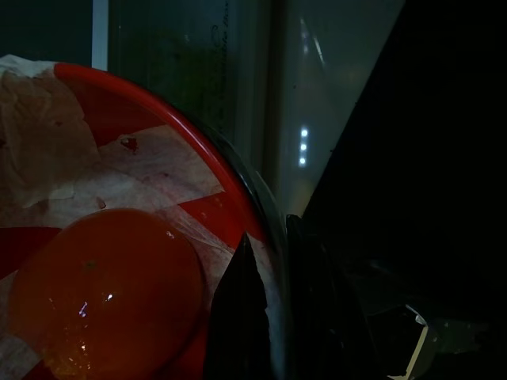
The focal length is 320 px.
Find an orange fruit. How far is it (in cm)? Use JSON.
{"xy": [106, 301], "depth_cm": 9.9}
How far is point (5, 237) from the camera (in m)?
0.127
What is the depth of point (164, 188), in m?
0.123
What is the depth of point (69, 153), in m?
0.117
